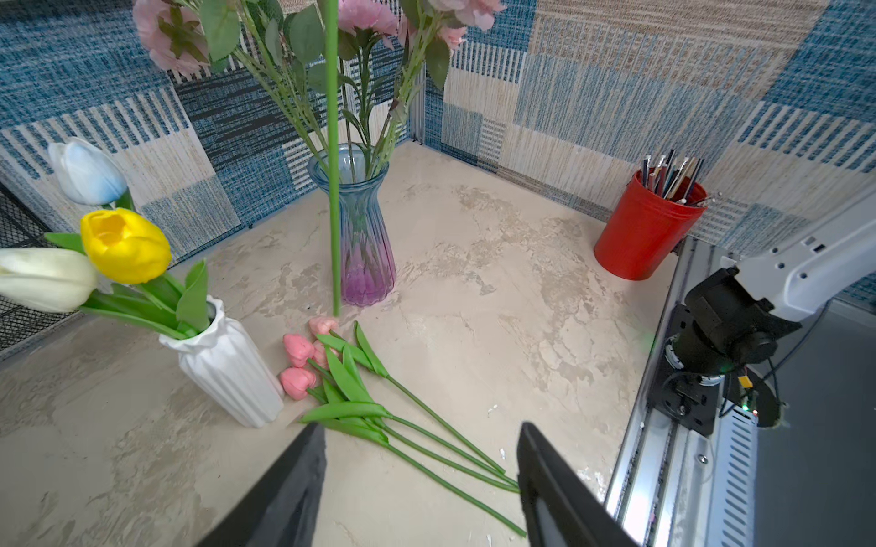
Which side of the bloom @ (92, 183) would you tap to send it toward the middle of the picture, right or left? Left
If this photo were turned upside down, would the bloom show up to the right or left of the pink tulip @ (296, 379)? Right
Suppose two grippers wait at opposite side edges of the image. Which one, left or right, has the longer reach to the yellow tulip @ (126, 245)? Right
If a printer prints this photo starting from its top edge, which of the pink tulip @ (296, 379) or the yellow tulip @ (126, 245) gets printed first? The yellow tulip
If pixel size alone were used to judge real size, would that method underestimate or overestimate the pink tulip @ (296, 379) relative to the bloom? Underestimate
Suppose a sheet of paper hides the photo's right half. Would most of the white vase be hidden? No
